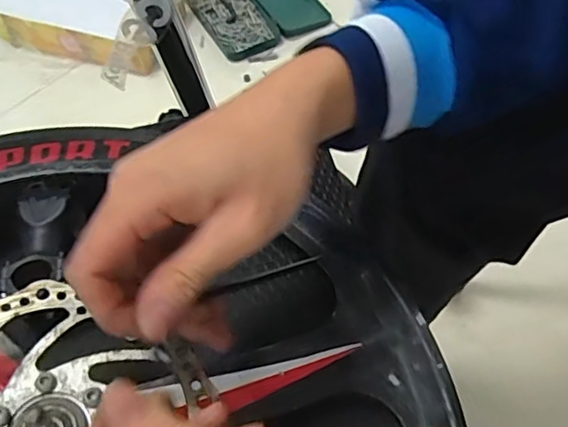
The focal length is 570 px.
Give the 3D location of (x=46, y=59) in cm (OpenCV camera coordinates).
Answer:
(-47.0, -30.4, 112.1)

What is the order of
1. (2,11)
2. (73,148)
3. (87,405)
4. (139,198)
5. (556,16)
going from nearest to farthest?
1. (139,198)
2. (87,405)
3. (556,16)
4. (73,148)
5. (2,11)

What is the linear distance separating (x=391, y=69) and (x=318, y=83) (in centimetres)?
4.4

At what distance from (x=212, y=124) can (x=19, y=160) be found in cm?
19.4

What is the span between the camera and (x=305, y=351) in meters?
0.324

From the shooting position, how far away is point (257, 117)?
24.2 centimetres

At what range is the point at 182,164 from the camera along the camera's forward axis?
22.3 cm

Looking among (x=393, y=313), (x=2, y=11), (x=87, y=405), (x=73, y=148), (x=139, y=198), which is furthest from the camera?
(x=2, y=11)

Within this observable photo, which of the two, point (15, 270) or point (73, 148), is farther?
point (73, 148)

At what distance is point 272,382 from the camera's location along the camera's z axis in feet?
1.010

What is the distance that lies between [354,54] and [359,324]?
156mm

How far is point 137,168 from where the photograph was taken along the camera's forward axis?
228mm

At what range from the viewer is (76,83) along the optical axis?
1.136 metres

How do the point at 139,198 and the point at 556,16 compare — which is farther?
the point at 556,16

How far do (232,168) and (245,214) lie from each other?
1.9cm

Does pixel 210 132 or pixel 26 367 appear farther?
pixel 26 367

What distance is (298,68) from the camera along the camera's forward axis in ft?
0.864

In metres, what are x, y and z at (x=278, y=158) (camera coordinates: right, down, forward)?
(-0.003, -0.023, 0.237)

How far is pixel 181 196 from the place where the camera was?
222 millimetres

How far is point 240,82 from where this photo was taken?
1.119m

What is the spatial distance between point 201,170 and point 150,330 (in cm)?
6.7

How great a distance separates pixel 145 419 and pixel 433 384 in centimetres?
17.7

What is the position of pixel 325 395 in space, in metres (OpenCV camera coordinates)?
(0.023, 0.101, 0.312)
